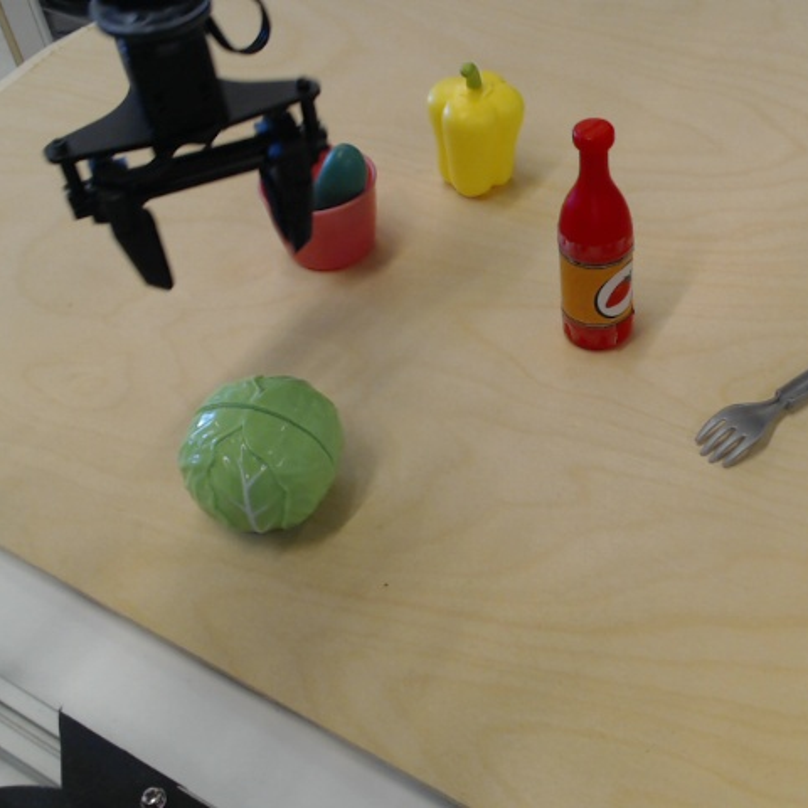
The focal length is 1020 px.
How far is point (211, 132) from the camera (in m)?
0.379
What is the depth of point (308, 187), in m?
0.411
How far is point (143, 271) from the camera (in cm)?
40.6
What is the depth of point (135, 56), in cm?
34.9
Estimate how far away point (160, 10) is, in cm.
34.1
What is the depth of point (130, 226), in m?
0.389
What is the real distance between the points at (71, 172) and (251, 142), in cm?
6.7
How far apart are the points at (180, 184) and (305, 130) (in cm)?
5.3
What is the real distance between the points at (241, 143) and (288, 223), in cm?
3.6
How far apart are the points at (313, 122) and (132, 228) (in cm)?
8.1
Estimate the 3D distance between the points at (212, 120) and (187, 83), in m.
0.017
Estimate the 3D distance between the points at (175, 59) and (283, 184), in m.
0.064
